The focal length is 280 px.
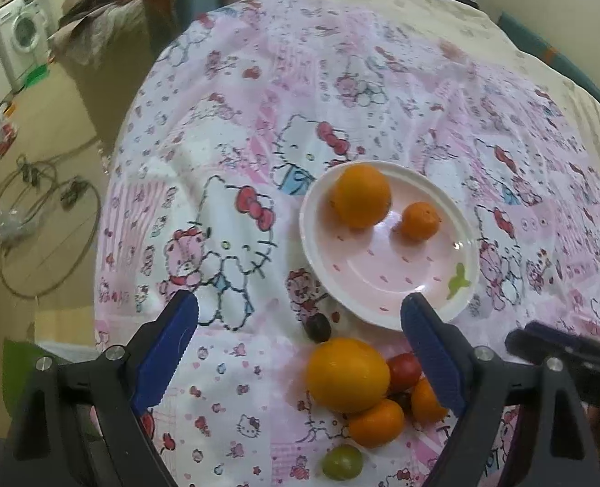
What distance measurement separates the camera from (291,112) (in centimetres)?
34.8

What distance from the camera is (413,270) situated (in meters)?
0.274

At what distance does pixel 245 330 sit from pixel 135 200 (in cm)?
19.0

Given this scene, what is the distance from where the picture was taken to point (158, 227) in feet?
0.801

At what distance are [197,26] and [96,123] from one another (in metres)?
0.599

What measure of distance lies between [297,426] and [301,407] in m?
0.016

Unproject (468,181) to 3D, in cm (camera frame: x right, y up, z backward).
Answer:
(23.5, 8.1, -33.6)

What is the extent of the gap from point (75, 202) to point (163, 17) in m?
0.797

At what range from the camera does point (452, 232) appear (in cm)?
29.1

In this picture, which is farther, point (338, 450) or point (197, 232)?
point (197, 232)

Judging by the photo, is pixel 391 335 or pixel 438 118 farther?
pixel 438 118

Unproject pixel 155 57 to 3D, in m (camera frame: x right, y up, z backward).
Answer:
(-0.238, 0.298, -0.344)

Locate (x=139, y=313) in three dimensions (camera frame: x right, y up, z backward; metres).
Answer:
(-0.133, -0.061, -0.205)

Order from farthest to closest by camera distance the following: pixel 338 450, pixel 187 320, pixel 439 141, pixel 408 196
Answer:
pixel 439 141
pixel 408 196
pixel 338 450
pixel 187 320

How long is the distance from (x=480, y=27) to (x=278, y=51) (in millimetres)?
1082

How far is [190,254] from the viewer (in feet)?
0.742

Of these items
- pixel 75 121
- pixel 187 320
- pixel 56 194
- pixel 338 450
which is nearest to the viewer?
pixel 187 320

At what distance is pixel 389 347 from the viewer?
23.1 cm

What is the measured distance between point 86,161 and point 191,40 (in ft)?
2.872

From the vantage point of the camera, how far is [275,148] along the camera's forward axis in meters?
0.314

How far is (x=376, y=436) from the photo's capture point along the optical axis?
6.45 inches

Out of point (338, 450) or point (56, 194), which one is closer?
point (338, 450)

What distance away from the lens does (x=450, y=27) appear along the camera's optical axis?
0.765 meters
